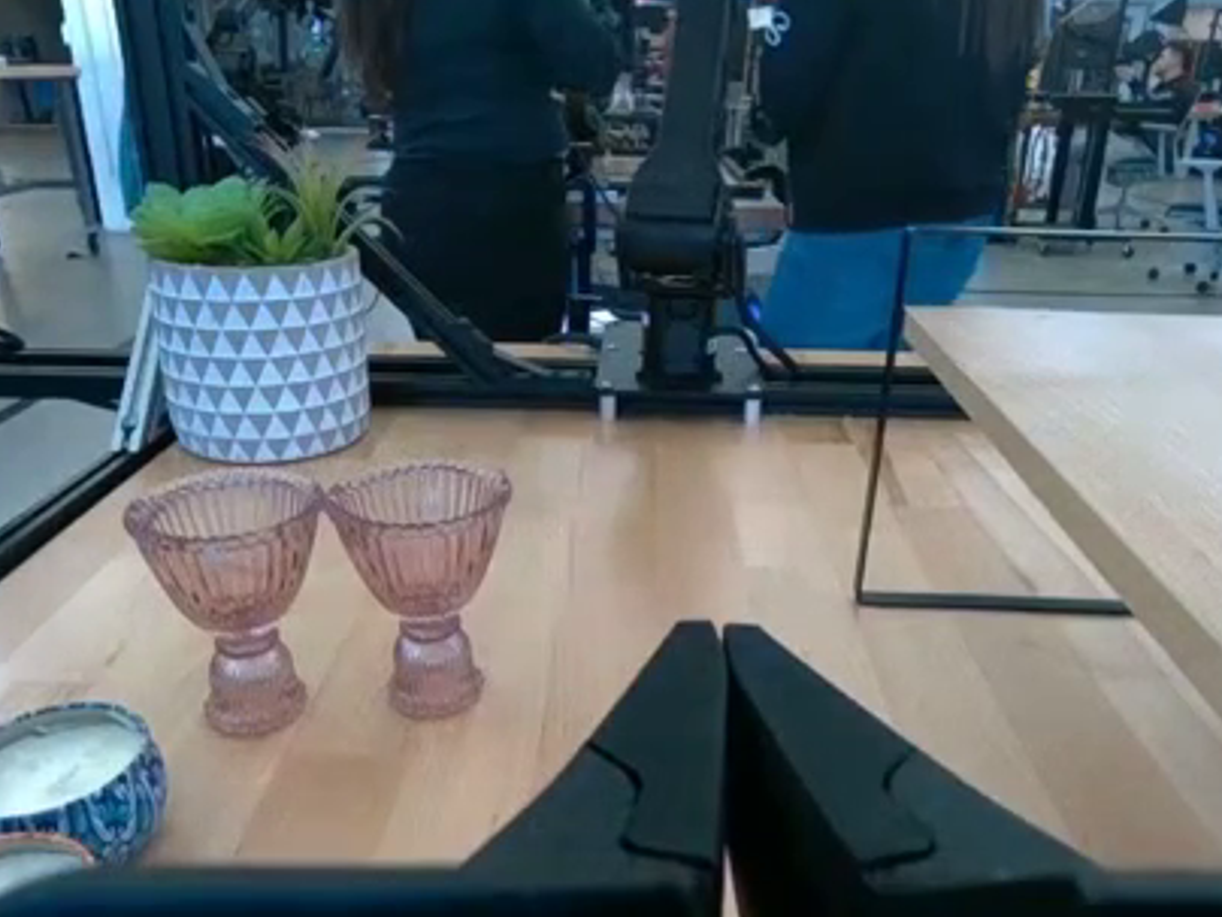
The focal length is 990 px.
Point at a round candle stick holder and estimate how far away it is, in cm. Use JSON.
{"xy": [252, 561], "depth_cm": 34.2}
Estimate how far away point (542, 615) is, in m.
0.465
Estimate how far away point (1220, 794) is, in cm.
35.9
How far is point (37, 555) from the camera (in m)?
0.512
